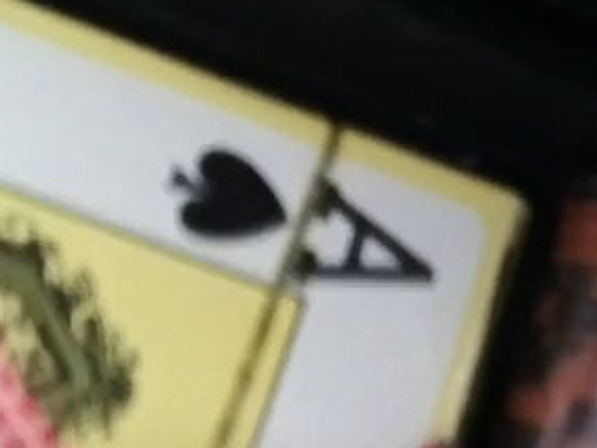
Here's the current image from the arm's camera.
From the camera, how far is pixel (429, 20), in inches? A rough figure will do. I'd say 4 in.
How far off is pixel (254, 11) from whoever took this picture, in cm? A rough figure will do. It's roughly 10 cm from the lens.
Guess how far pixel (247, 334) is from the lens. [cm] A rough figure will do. It's about 10 cm away.
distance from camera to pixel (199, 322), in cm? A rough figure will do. Somewhere near 10 cm.
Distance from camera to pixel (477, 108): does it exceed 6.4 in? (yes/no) No.
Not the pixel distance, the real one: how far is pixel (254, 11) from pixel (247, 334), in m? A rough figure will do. My estimate is 0.03 m.
